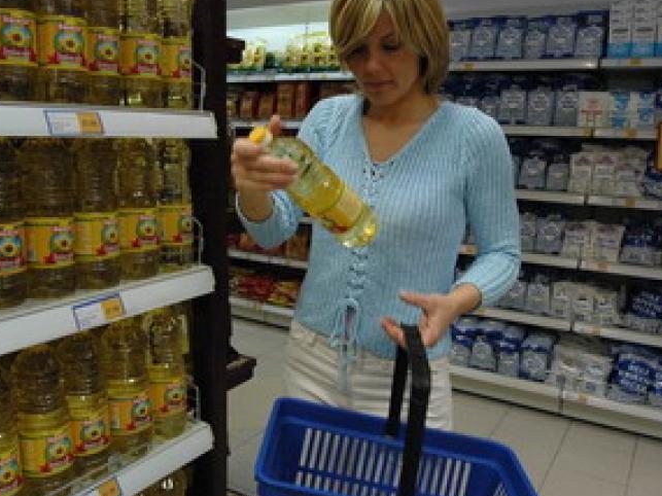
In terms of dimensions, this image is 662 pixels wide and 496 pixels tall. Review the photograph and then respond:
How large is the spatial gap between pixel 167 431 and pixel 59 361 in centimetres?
34

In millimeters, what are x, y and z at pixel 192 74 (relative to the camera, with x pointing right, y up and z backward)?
(-355, 443, -1466)

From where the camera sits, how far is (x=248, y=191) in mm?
1144

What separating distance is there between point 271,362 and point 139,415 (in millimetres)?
2644

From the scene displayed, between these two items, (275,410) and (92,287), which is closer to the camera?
(275,410)

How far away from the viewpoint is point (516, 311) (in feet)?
12.1

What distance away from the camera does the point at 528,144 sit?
3.67 meters

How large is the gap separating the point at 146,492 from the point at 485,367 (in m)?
2.55

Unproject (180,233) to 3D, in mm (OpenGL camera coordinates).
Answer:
(-381, 38, -1461)

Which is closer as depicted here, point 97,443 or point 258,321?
point 97,443

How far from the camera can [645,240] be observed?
10.9ft

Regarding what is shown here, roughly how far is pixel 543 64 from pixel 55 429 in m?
3.19

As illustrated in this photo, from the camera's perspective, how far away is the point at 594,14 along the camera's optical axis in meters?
3.31

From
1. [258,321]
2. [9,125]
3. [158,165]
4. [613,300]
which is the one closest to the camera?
[9,125]

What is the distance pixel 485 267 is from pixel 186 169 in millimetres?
800

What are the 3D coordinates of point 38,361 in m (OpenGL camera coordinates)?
(-0.63, -0.25, -1.24)

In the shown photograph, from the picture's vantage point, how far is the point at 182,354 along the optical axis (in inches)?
62.1

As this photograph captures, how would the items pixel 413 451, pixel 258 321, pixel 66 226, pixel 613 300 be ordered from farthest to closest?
pixel 258 321 → pixel 613 300 → pixel 66 226 → pixel 413 451

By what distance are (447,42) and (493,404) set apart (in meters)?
2.85

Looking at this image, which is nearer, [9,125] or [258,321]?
[9,125]

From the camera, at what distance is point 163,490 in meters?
1.58

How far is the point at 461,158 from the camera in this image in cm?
121

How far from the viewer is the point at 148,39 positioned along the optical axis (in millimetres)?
1273
